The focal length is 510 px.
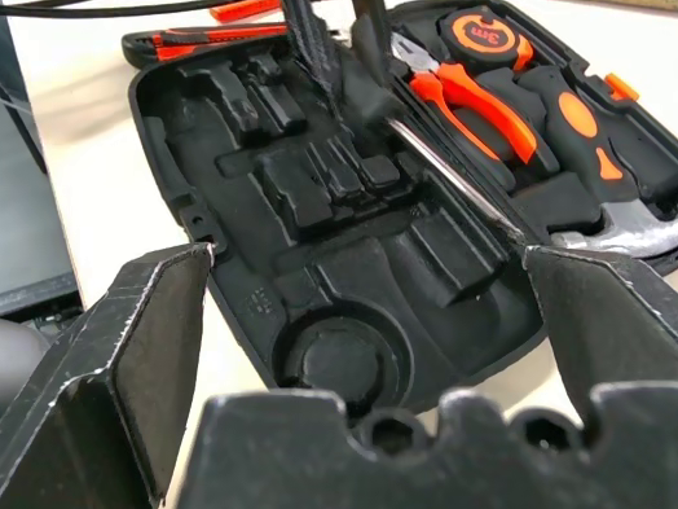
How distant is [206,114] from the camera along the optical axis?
0.306 meters

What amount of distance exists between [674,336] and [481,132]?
0.267 m

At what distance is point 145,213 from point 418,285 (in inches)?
5.74

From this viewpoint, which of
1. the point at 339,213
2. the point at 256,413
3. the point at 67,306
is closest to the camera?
the point at 256,413

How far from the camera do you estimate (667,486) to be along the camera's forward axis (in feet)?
0.139

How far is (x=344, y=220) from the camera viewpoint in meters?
0.271

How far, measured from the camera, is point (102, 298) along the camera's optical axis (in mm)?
68

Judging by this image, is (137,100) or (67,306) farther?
(67,306)

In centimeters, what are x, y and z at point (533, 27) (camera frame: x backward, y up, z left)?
(-36.1, 16.0, -13.8)

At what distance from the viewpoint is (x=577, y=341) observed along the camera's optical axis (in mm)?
84

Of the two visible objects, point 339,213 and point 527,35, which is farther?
point 527,35

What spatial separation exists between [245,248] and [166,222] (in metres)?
0.047

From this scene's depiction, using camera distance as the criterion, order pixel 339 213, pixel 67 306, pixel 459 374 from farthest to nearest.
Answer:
pixel 67 306
pixel 339 213
pixel 459 374

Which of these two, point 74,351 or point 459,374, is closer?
point 74,351

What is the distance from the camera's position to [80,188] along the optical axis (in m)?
0.274

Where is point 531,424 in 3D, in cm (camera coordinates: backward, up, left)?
(-5.0, -1.6, -1.9)

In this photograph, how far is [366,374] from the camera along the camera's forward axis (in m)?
0.218

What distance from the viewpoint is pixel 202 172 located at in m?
0.278

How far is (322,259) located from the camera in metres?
0.246

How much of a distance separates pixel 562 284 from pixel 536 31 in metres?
0.332

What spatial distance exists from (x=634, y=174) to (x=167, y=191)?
259 millimetres

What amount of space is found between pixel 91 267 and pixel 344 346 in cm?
12.9

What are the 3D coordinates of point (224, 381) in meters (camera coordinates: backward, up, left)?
(-0.223, -0.055, 0.050)
